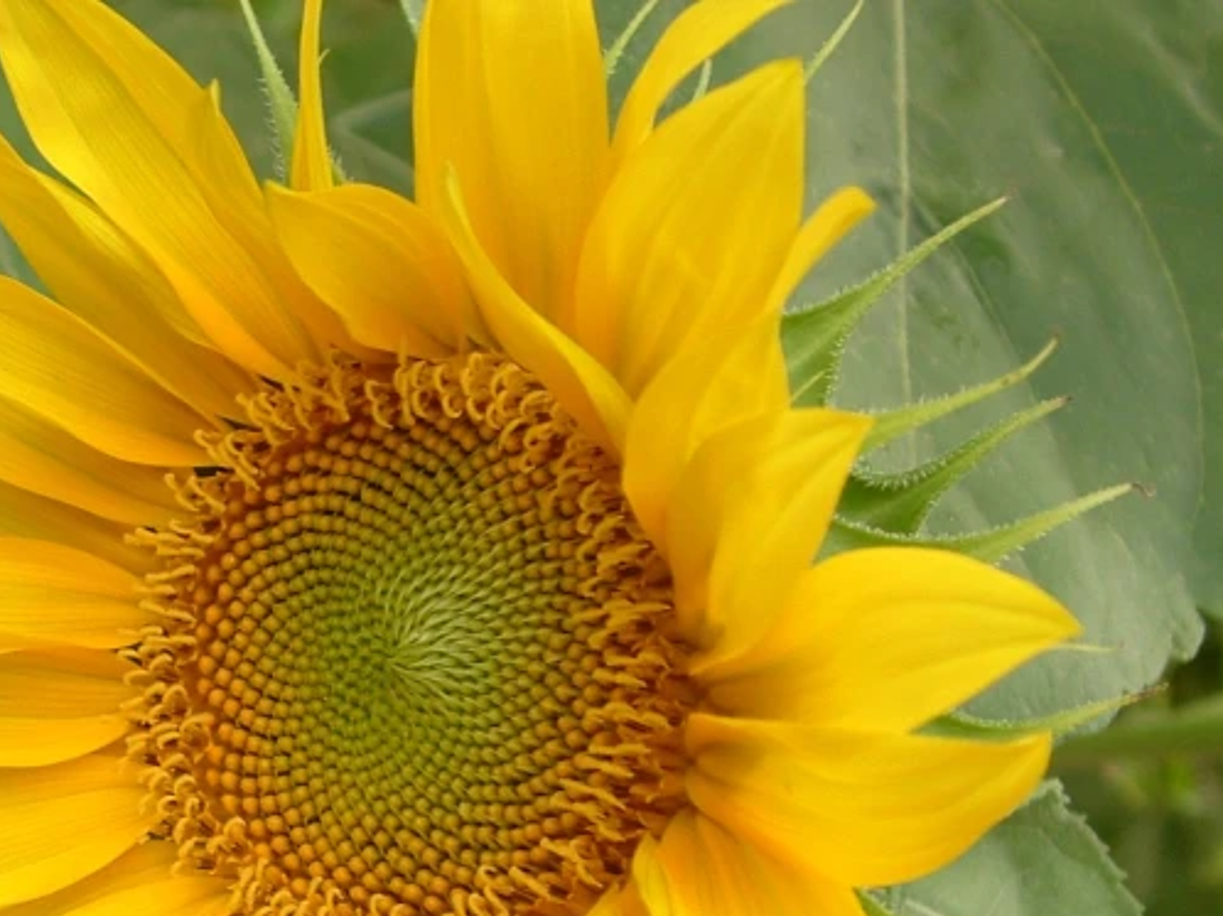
**How much further away from here is the disc floret at (413, 669) than the sepal at (976, 539)? Use cm. A rough figure will do. Don't use digits.**
Six centimetres.

**What depth does the camera see the point at (205, 833) at? Use cm. A rough figure will do. Don't use digits.**
Forty-seven centimetres.

**What's the distance from my viewpoint to the point at (283, 541)? Use cm. A rough figure will do. Don't use digits.**
Forty-six centimetres.

**How far back from the lens is the point at (836, 600)? Use cm. A rough figure will do. Don't use digits.**
Thirty-six centimetres.

**please estimate depth for the point at (1138, 659)
Use cm. A rough figure will do. Don't use digits.**
Forty-four centimetres.

